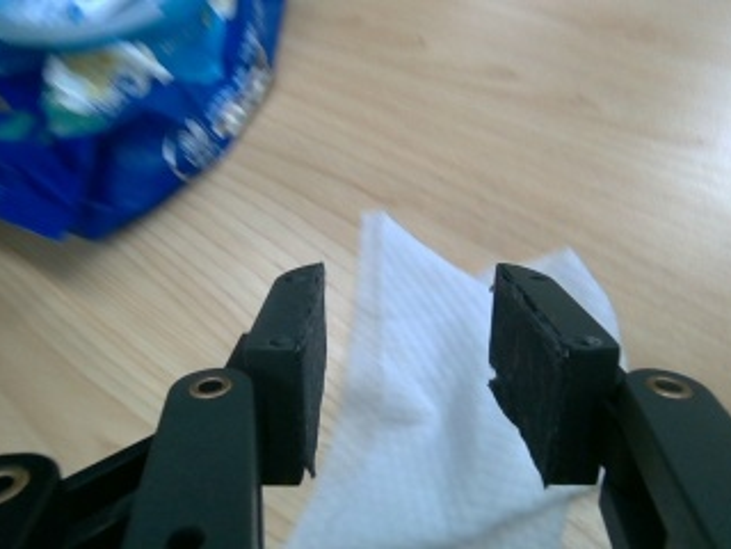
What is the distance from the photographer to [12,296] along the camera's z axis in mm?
189

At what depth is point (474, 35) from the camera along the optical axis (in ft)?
0.824

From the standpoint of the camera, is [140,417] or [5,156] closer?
[140,417]

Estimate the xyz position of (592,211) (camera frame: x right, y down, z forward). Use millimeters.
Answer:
(86, -24, 187)

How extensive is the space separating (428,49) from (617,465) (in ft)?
0.747

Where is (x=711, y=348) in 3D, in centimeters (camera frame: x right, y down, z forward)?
(10.9, 2.3, 15.4)

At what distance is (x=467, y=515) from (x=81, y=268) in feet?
0.541

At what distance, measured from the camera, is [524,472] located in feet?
0.444

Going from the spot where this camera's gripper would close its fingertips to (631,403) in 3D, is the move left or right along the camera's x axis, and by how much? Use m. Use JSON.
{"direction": "right", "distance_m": 0.025}

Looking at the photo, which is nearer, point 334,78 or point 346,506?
point 346,506

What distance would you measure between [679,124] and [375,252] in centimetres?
14.1

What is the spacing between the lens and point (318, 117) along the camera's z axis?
0.747ft

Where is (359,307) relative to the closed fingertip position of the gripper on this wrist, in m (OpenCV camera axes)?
(-0.011, 0.005, 0.060)

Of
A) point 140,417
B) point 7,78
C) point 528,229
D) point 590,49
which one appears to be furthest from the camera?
point 590,49

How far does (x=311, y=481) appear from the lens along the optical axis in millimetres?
143

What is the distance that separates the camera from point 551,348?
0.074 metres

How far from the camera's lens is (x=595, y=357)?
0.070 metres

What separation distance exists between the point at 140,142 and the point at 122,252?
0.142ft

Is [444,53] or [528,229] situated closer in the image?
[528,229]

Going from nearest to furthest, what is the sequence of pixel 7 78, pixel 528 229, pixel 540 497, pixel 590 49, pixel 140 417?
pixel 540 497 < pixel 140 417 < pixel 528 229 < pixel 7 78 < pixel 590 49

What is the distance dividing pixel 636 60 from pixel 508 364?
206mm

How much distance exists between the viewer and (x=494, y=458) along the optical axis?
138mm

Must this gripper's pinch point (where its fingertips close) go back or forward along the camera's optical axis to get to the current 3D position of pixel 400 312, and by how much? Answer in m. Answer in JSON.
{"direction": "forward", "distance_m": 0.056}

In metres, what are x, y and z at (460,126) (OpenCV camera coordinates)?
(0.042, -0.064, 0.217)

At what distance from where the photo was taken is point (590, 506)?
13.3 cm

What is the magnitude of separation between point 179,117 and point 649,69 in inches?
8.28

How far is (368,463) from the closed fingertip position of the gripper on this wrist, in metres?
0.058
